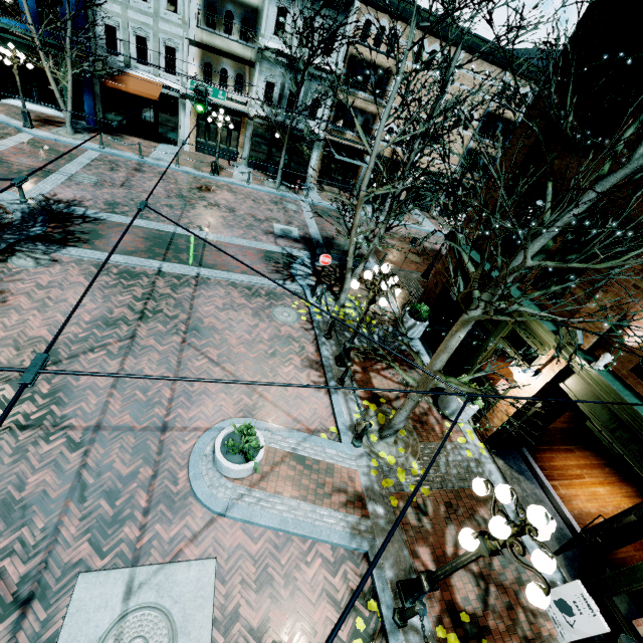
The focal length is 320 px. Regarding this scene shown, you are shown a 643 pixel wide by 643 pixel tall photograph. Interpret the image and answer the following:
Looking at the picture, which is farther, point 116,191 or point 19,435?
point 116,191

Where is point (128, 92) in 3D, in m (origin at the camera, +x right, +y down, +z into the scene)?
(-12.33, -14.57, 20.50)

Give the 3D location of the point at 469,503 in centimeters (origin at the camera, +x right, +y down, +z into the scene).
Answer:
(364, 447, 789)

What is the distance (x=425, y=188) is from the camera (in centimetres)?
920

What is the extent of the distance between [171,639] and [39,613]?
1.91 m

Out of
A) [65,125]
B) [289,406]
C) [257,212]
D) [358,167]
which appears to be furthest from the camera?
[358,167]

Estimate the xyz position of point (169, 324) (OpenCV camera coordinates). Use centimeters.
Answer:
(-460, 8, 973)

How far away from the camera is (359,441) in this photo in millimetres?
8078

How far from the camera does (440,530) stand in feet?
23.5

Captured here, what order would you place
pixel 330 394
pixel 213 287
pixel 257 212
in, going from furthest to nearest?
pixel 257 212 → pixel 213 287 → pixel 330 394

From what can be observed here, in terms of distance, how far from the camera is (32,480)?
5.80m

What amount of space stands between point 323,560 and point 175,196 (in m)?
17.2

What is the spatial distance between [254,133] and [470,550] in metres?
26.1

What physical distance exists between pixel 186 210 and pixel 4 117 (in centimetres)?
1257

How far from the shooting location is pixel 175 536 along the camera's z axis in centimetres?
579

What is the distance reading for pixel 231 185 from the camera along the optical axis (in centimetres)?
2050

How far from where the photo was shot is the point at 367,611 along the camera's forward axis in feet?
18.9

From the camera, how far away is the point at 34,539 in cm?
522

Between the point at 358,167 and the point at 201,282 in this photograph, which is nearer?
the point at 201,282

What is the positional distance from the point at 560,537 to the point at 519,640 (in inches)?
112

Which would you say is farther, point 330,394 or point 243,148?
point 243,148

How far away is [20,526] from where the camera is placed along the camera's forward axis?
529cm

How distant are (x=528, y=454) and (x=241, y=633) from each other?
28.9 ft
